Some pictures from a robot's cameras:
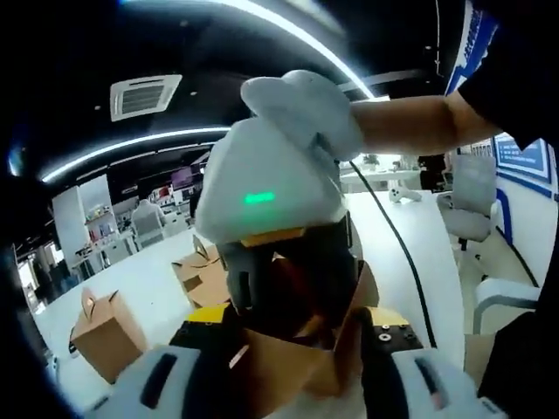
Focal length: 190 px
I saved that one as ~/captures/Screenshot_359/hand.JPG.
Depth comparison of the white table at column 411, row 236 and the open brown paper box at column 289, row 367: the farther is the white table.
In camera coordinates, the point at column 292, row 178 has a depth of six centimetres.
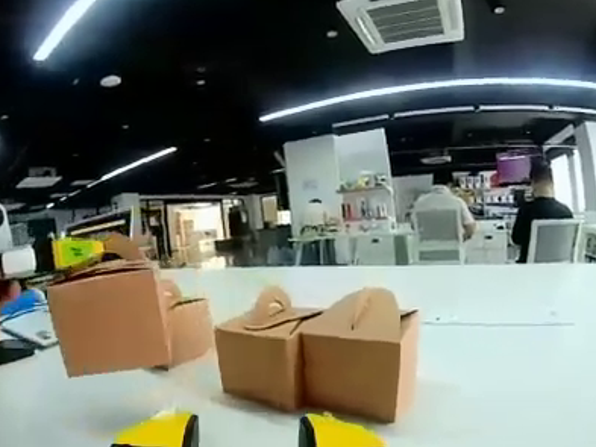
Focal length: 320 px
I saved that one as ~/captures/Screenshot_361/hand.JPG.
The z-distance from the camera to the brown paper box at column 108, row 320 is twenty-one centimetres.
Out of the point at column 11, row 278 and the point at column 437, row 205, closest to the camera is the point at column 11, row 278.
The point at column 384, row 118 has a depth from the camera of four hundred eighty-nine centimetres.
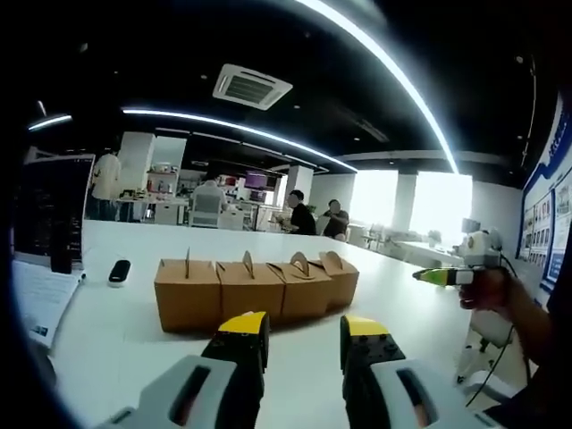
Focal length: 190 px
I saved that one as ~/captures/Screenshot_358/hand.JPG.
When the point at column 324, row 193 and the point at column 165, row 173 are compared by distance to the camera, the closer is the point at column 165, row 173.
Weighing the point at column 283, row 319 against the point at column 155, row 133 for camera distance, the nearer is the point at column 283, row 319.
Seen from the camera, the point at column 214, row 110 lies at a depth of two hundred seventy-nine centimetres.
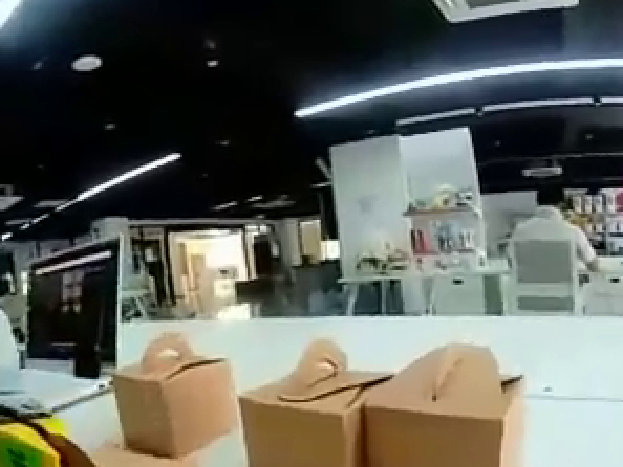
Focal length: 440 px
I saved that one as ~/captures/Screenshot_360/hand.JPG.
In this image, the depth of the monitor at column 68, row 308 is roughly seventy-four centimetres.
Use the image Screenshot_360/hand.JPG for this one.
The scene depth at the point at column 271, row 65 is three hundred fifty-six centimetres.
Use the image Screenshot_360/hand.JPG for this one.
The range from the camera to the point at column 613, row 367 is fifty-one centimetres.
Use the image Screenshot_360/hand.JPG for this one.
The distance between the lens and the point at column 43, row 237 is four hundred seventy-eight centimetres.
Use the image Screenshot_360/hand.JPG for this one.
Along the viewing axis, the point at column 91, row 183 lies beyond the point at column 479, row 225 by ninety-one centimetres.
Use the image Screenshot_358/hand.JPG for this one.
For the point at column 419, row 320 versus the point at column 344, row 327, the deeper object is the point at column 419, row 320.
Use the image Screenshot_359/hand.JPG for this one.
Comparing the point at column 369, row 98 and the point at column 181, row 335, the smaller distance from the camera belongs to the point at column 181, row 335.
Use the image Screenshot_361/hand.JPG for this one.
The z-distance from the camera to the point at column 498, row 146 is four hundred eighty-eight centimetres.
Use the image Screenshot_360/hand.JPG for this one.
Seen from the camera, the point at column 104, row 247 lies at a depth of seventy-two centimetres.
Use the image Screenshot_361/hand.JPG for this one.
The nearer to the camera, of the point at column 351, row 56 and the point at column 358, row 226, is the point at column 351, row 56.
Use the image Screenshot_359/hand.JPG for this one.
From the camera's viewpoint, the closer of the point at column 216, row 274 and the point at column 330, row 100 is the point at column 330, row 100.
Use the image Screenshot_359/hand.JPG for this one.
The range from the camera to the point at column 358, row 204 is sixty-eight centimetres.
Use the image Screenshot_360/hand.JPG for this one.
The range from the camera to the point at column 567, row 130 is four hundred ninety-five centimetres.
